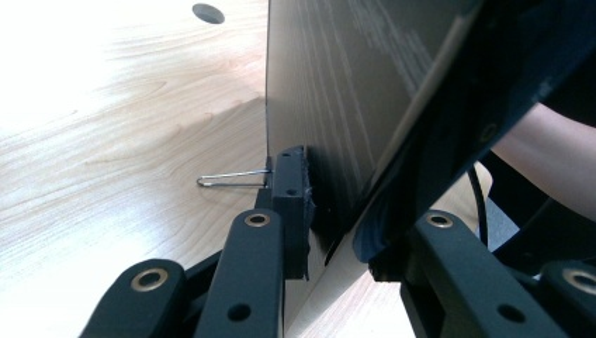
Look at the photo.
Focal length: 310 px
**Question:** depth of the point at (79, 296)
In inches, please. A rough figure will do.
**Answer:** 8

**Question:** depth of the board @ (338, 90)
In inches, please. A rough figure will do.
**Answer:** 3

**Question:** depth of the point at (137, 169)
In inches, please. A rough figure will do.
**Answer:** 11

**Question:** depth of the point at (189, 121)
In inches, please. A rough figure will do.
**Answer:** 13

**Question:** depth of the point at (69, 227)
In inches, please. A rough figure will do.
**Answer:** 9

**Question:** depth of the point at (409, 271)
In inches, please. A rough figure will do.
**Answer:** 3

